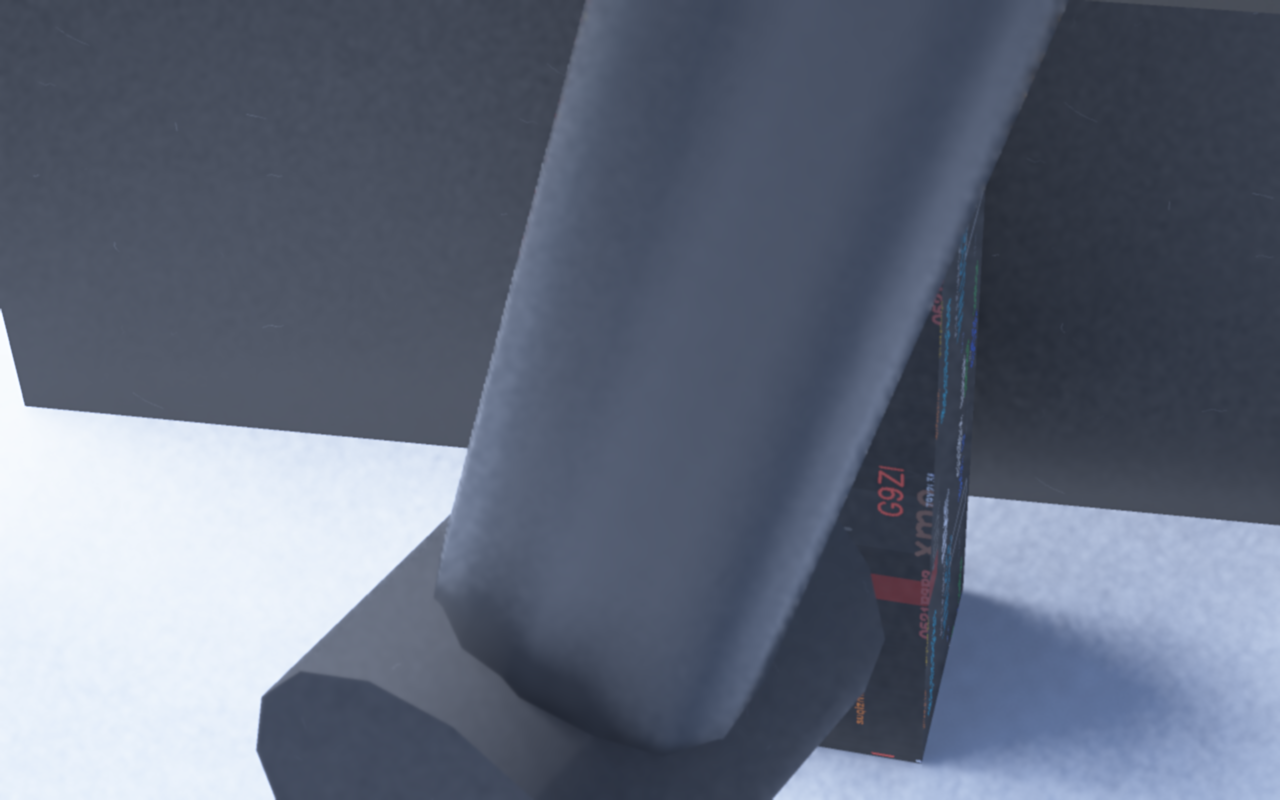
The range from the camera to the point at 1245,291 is 75.5 centimeters.
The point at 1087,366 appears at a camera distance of 78.2 centimeters.
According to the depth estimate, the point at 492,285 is 79.8 centimeters from the camera.
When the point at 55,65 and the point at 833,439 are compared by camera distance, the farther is the point at 55,65.
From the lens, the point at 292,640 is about 79.2 centimeters away.
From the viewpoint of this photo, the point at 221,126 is 77.6 centimeters away.
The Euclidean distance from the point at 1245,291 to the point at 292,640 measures 26.7 centimeters.
